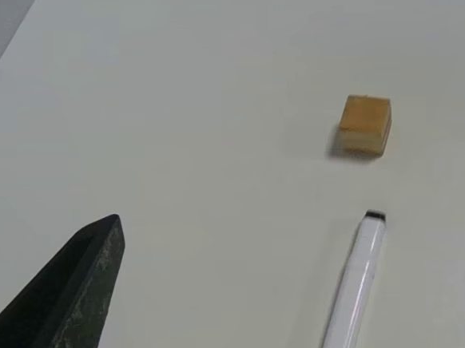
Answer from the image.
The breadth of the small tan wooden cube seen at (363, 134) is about twenty-nine millimetres.
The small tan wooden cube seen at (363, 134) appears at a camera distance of three hundred two millimetres.
